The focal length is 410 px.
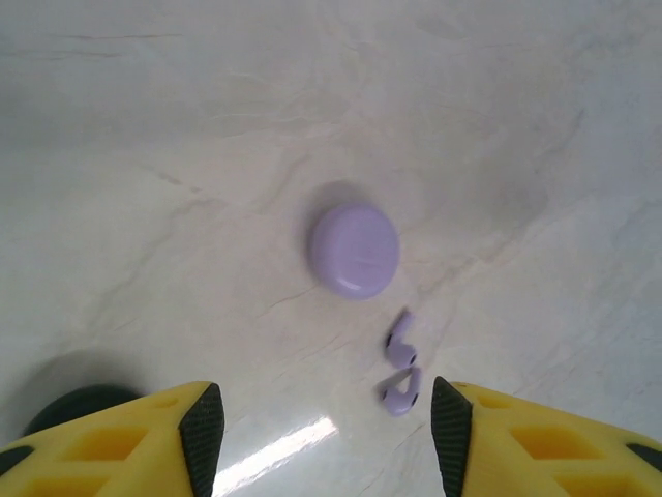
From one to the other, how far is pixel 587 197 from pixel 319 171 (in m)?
0.27

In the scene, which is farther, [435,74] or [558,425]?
[435,74]

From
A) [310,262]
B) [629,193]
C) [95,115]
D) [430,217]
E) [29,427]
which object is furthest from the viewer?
[629,193]

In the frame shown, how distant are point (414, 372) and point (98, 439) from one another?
20.0 centimetres

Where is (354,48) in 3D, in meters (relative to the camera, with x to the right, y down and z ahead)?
(0.016, -0.110, 0.220)

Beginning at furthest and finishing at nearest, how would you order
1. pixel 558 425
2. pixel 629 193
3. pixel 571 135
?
pixel 629 193 > pixel 571 135 > pixel 558 425

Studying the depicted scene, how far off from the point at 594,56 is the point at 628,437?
0.41 m

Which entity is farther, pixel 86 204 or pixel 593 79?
pixel 593 79

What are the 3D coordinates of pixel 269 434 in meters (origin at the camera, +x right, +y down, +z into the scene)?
(-0.027, 0.089, 0.196)

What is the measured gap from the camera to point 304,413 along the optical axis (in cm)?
20.6

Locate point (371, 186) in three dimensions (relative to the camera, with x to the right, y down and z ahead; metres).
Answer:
(0.026, -0.035, 0.227)

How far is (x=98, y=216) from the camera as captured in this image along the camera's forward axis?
6.19 inches

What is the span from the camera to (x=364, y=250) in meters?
0.20

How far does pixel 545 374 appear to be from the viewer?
1.052 ft

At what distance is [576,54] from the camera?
0.34m

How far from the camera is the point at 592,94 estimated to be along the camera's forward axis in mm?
357

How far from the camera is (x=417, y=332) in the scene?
24.6 centimetres

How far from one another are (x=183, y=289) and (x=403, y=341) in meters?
0.13

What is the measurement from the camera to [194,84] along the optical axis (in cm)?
17.6

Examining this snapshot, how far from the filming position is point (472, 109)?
0.27 metres

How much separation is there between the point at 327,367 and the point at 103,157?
0.466ft

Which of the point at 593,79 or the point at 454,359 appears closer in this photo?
the point at 454,359

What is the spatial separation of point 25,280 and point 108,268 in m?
0.03
